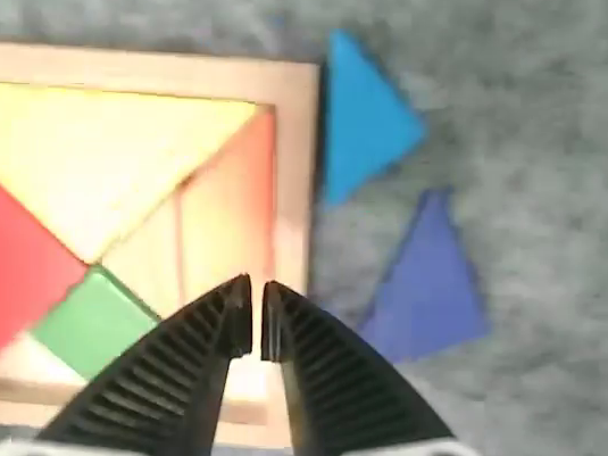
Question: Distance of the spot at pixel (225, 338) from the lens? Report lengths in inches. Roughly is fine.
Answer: About 4in from the camera.

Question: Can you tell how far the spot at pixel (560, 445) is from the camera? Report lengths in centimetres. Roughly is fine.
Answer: I'd estimate 18cm.

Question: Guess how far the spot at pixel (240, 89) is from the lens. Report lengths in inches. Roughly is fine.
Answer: 5in, roughly.

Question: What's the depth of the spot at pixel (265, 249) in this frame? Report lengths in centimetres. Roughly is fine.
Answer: Around 14cm.

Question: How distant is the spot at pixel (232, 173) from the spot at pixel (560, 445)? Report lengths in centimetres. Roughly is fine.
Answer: It comes to 14cm.

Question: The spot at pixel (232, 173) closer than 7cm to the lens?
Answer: nope

